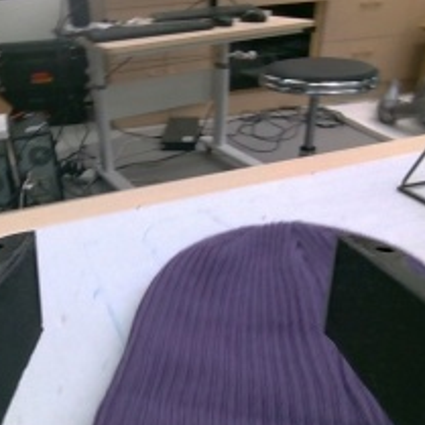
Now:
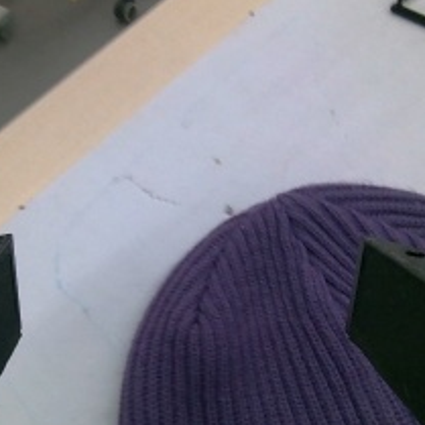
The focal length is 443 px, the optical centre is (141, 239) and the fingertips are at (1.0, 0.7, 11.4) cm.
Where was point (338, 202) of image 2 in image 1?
[331, 231]
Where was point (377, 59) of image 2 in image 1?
[380, 205]
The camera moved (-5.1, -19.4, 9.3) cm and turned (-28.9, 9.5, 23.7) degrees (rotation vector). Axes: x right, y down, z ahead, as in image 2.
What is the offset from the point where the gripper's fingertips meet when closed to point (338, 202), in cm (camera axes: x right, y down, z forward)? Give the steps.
Same point in image 1: (331, 231)
Lens distortion: small
Without the rotation = (331, 231) rotated by (28.9, -9.5, -23.7) degrees = (205, -79)
Shift in y = -79 - 202 = -281 px
Pixels from centre = -79 - 239 = -318 px
Depth = (focal length * move down - pixels from centre * move ahead) / shift = (443 * (-19.4) - (-318) * 9.3) / (-281) = (-8594.2 - (-2957.4)) / (-281) = -5636.8 / (-281) = 20.1 cm
Right of the camera = (x - centre x) * depth / focal length = (338 - 141) * 20.1 / 443 = 8.9 cm
Down from the camera = (y - centre y) * depth / focal length = (202 - 239) * 20.1 / 443 = -1.7 cm
Offset = (right, down, depth) - fingertips = (8.9, -1.7, 20.1) - (1.0, 0.7, 11.4) = (7.9, -2.4, 8.7) cm
Between the fingers? no
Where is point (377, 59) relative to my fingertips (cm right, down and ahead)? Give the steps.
Same point in image 1: (380, 205)
Lens distortion: small
Without the rotation = (380, 205) rotated by (28.9, -9.5, -23.7) degrees = (249, -136)
Shift in y = -136 - 59 = -195 px
Pixels from centre = -136 - 239 = -375 px
Depth = (focal length * move down - pixels from centre * move ahead) / shift = (443 * (-19.4) - (-375) * 9.3) / (-195) = (-8594.2 - (-3487.5)) / (-195) = -5106.7 / (-195) = 26.2 cm
Right of the camera: about 14.1 cm
Down from the camera: about -10.7 cm
Offset = (right, down, depth) - fingertips = (14.1, -10.7, 26.2) - (1.0, 0.7, 11.4) = (13.1, -11.4, 14.8) cm
Between the fingers? no
